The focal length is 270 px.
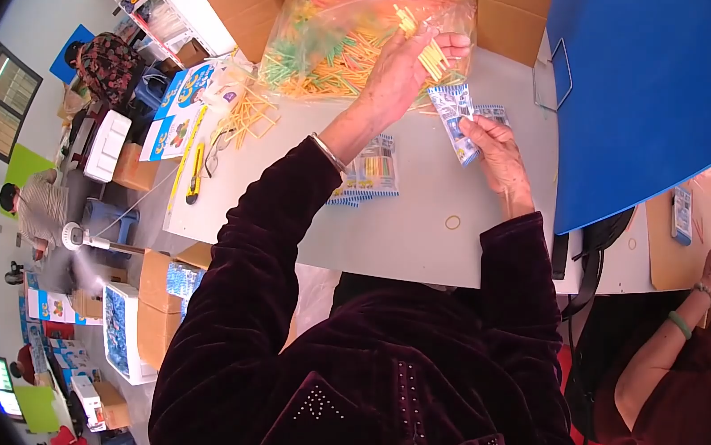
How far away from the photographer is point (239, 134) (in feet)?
1.73

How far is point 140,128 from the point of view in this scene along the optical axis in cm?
180.5

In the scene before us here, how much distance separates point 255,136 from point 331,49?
0.23 meters

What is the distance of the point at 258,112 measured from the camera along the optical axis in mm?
524

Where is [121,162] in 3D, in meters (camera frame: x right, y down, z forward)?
(-1.588, -0.379, 1.305)

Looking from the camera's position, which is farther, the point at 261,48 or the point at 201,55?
the point at 201,55

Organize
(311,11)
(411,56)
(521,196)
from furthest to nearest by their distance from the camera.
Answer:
(311,11), (521,196), (411,56)

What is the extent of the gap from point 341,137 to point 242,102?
0.39 m

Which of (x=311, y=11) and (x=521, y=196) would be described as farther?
(x=311, y=11)

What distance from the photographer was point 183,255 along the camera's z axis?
684 millimetres

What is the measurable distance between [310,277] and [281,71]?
32.98 inches

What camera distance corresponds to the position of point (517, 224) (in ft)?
1.00

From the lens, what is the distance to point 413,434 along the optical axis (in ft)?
0.50

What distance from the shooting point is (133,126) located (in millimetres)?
1756

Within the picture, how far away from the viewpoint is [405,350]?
26.0cm

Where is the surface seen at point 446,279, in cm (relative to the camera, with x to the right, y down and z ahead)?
(13.0, 8.3, 37.5)

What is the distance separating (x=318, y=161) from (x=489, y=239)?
24.3 cm

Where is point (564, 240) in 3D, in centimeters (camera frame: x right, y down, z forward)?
(31.1, 3.0, 32.1)

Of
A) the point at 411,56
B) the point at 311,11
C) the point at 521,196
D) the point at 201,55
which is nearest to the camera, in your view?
the point at 411,56

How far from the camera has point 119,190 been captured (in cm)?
178.5

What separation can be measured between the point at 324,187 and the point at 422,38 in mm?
212

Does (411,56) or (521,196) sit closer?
(411,56)

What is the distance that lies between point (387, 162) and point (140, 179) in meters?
1.92
